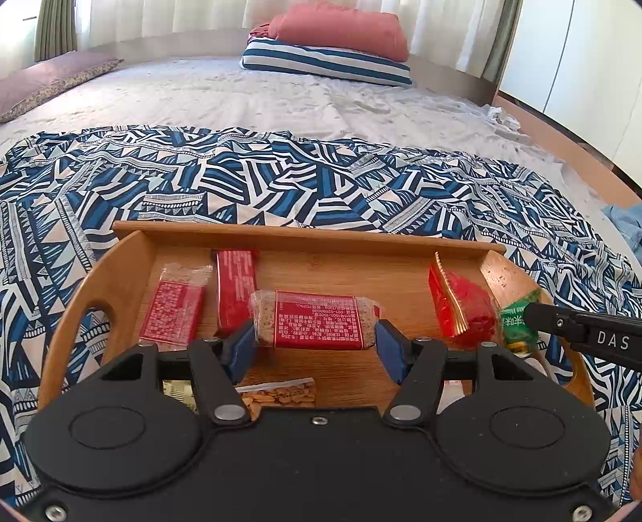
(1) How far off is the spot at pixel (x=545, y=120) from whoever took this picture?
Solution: ~90.3 cm
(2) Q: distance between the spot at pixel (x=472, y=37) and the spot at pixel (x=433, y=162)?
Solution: ~132.5 cm
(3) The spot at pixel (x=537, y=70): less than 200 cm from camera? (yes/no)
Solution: yes
